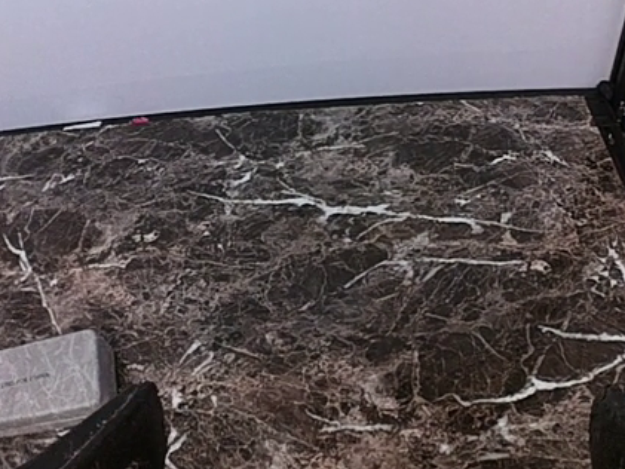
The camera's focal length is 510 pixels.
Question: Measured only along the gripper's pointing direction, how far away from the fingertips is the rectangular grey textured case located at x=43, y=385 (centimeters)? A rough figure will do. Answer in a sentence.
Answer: Only counting the approach direction, the rectangular grey textured case located at x=43, y=385 is forward of the fingertip plane by 14 cm.

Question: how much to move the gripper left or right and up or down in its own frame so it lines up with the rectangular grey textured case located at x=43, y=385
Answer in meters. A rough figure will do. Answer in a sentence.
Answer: To line the gripper up with the rectangular grey textured case located at x=43, y=385 in its own frame, it should move 0.25 m left and 0.19 m down.

